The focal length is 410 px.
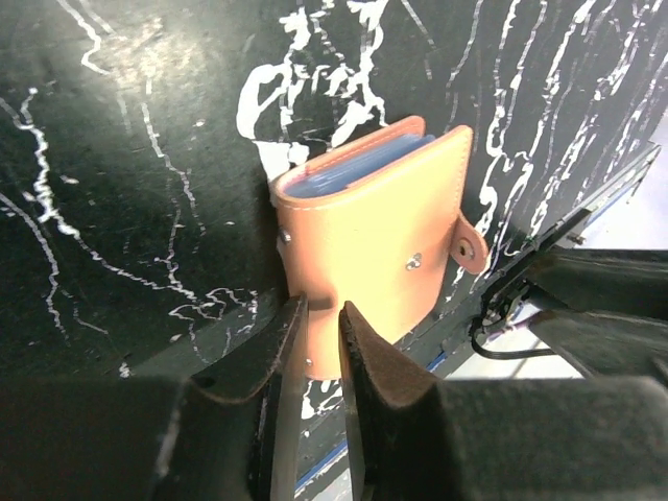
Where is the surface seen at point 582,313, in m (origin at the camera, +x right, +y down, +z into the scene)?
(0.084, 0.020, 0.132)

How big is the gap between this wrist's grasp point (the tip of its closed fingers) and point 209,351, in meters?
0.046

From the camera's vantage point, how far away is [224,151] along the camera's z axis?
11.3cm

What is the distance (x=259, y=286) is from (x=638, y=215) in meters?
0.672

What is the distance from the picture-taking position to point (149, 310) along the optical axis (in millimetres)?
124

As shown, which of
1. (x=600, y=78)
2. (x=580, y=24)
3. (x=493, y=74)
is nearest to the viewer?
(x=493, y=74)

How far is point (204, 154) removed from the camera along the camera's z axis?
10.9 cm

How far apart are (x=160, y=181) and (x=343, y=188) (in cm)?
5.4

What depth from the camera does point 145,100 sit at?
0.303ft

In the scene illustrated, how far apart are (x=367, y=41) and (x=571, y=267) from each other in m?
0.105

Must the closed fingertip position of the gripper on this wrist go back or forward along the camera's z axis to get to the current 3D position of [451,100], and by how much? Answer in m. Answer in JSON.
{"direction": "forward", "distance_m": 0.023}

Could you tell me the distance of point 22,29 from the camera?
73 millimetres

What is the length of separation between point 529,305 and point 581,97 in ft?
0.730

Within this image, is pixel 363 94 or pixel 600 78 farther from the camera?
pixel 600 78

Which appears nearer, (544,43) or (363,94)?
(363,94)

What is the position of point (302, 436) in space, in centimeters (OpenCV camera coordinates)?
(-1.5, 11.7, 25.9)

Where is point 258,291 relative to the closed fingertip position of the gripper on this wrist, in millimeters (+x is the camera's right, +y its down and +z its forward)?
(-24, -4, 5)

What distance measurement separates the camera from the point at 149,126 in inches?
3.78

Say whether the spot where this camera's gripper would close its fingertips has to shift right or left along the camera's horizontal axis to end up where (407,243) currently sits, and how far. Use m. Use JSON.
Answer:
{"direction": "right", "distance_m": 0.034}

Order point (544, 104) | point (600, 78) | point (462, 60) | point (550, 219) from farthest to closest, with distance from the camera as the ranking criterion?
point (550, 219) > point (600, 78) > point (544, 104) > point (462, 60)

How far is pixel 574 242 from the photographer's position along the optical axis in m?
0.466

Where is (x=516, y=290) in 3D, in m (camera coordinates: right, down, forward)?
(0.183, 0.036, 0.393)

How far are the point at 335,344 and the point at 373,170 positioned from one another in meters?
0.075

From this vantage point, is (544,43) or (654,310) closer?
(654,310)

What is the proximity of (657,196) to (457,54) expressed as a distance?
0.594m

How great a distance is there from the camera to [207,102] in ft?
0.336

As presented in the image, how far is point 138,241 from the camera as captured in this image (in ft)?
0.360
